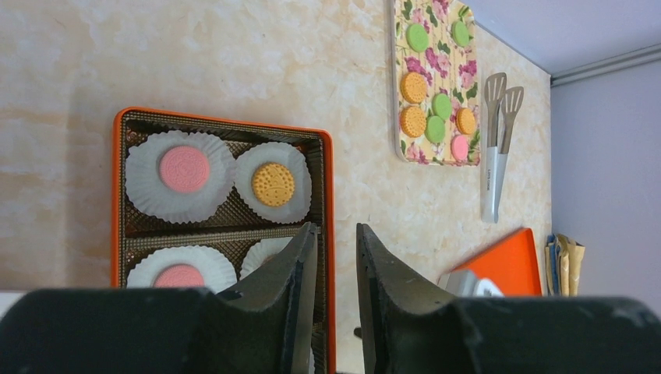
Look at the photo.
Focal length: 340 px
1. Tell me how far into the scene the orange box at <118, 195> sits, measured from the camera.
24.8cm
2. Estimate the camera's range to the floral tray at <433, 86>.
55.7cm
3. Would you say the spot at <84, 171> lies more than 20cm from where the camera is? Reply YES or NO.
YES
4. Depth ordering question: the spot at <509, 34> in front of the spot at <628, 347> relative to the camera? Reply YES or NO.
NO
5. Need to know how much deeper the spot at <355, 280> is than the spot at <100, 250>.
16.4cm
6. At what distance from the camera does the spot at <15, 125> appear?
25.8cm
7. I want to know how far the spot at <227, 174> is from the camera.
33.2cm
